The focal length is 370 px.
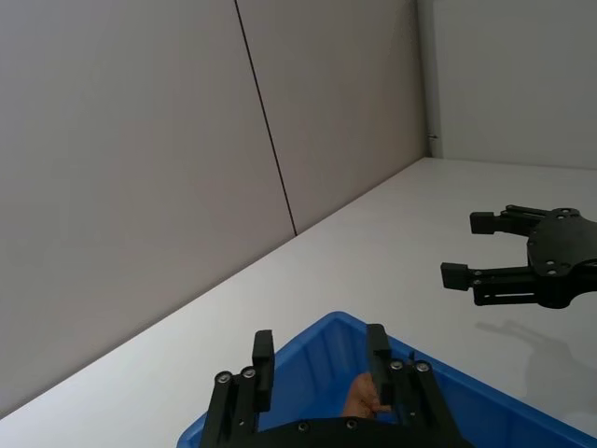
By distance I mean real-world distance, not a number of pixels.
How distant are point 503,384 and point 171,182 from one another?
17.26 inches

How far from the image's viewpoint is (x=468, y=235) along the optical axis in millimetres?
555

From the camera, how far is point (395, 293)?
46.8 cm

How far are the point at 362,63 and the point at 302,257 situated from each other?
1.284 ft

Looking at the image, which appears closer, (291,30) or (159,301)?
(159,301)

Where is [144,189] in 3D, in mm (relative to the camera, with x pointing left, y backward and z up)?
(200, -471, 38)

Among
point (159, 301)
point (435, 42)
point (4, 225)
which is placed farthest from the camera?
point (435, 42)

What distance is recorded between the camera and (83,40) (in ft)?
1.317

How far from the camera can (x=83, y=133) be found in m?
0.416

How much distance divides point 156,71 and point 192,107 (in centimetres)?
6.2

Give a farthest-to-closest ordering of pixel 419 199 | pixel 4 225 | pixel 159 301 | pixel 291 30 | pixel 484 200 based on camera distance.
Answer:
pixel 419 199, pixel 484 200, pixel 291 30, pixel 159 301, pixel 4 225

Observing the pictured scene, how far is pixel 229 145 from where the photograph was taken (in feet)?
1.779

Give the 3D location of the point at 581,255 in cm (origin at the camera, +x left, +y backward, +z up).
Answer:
(-16.4, -21.2, -2.1)

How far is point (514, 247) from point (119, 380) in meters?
0.530

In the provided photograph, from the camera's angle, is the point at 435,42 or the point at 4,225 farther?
the point at 435,42

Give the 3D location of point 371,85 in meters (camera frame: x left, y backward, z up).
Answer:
(-0.143, -0.729, 0.264)

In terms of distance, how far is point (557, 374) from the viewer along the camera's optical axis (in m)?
0.322

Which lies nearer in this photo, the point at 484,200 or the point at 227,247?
the point at 227,247

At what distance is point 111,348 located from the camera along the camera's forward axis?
0.476m

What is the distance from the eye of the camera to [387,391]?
14.7 centimetres

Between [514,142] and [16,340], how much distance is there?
862 millimetres

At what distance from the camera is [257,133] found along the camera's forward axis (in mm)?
573

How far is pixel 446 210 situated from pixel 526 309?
0.882 feet
